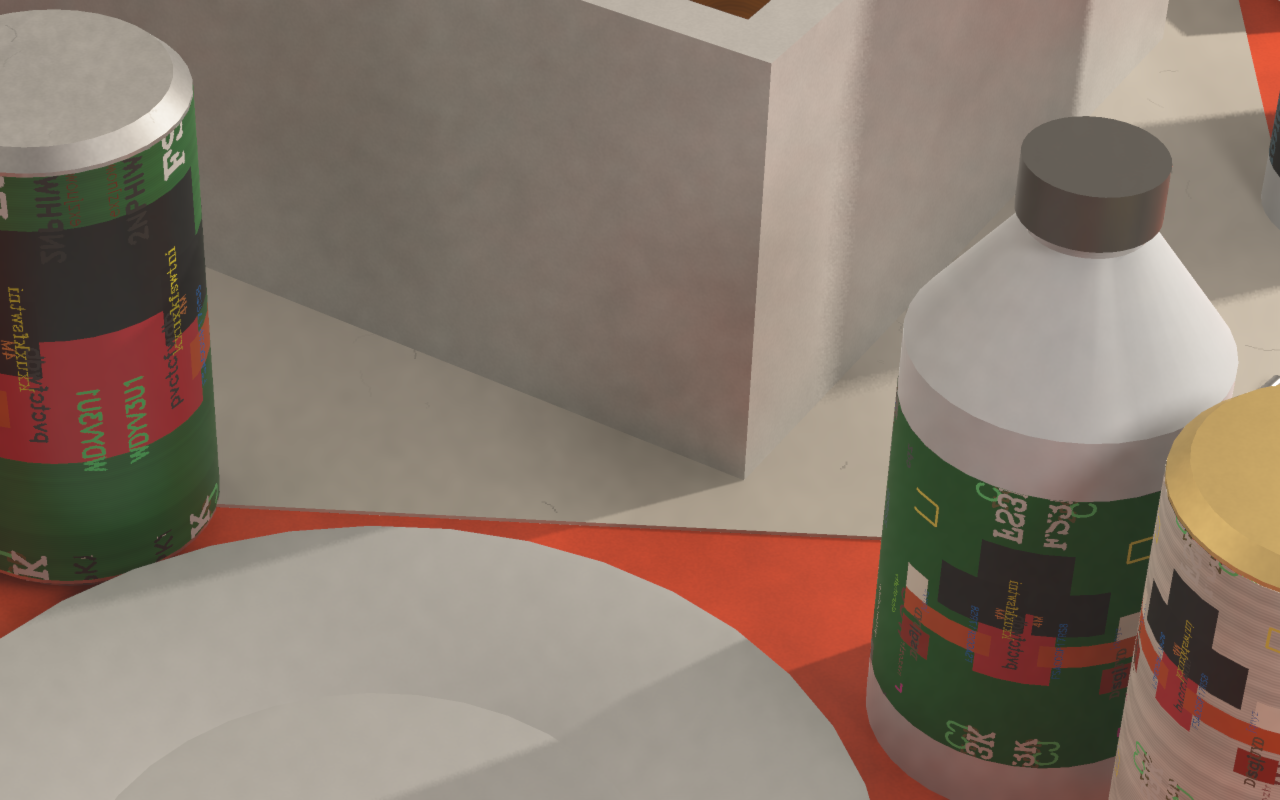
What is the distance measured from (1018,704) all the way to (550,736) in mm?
105

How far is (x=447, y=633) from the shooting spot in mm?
700

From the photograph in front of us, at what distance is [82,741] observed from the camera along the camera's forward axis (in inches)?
26.34

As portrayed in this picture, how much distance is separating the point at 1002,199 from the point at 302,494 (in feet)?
0.750

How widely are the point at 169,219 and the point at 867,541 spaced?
0.621ft

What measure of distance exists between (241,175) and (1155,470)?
0.287 meters

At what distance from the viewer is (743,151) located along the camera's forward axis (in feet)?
2.319

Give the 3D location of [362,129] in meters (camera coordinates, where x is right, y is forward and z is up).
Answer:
(-0.070, 0.769, 0.068)

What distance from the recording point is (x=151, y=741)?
0.675 metres

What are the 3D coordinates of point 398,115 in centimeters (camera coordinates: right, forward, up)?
(-6.0, 76.0, 7.1)

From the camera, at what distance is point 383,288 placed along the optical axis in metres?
0.795

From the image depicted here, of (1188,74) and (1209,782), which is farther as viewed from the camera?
(1188,74)

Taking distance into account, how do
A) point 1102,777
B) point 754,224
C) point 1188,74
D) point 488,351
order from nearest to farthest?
point 1102,777 → point 754,224 → point 488,351 → point 1188,74

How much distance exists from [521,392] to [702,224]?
8.7 cm

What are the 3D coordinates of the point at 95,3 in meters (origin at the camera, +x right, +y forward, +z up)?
(-0.142, 0.797, 0.103)

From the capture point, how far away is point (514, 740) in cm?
68.1

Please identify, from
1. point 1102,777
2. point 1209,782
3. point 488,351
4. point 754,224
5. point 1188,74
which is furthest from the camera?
point 1188,74

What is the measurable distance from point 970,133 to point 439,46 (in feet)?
0.520

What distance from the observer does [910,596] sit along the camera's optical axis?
0.656 meters

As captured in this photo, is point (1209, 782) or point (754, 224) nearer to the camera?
point (1209, 782)

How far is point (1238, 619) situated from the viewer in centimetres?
56.3

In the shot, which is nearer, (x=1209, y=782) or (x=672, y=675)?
(x=1209, y=782)

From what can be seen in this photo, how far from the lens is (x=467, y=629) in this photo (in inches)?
27.57
